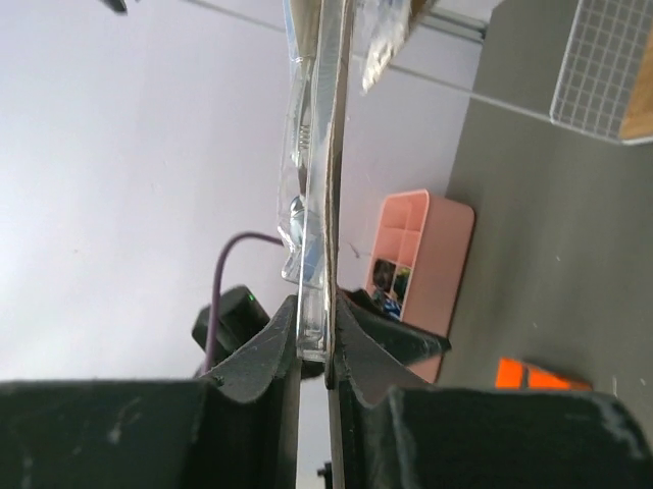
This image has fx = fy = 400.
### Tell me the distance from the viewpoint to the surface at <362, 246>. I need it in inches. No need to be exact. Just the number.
32

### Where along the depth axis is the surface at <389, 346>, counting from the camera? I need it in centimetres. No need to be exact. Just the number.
35

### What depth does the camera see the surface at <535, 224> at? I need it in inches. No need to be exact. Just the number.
18

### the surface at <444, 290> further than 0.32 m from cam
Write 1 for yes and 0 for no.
1

